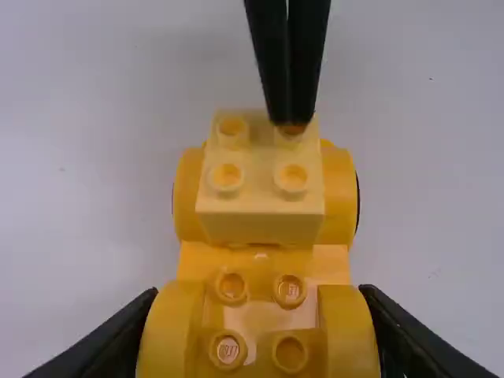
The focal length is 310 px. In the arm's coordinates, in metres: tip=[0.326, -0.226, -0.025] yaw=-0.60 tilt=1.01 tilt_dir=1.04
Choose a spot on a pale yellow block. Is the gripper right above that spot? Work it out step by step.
Pale yellow block: at (260, 199)
Spot straight below the gripper: (260, 303)
Error right in the picture ~ 0.004 m
Error up in the picture ~ 0.021 m
Picture right, in the arm's axes = (cos(yaw), sin(yaw)) = (cos(-0.60), sin(-0.60)) = (0.825, -0.565)
Picture up, in the arm's axes = (-sin(yaw), cos(yaw)) = (0.565, 0.825)
Move = error right * picture right + error up * picture up = 0.004 * (0.825, -0.565) + 0.021 * (0.565, 0.825) = (0.015, 0.015) m
New position = tip + move = (0.326, -0.226) + (0.015, 0.015) = (0.341, -0.211) m
Distance to move = sqrt(0.015**2 + 0.015**2) = 0.021 m
Lined up (within 0.02 m)? 0.021 >= 0.02, so no
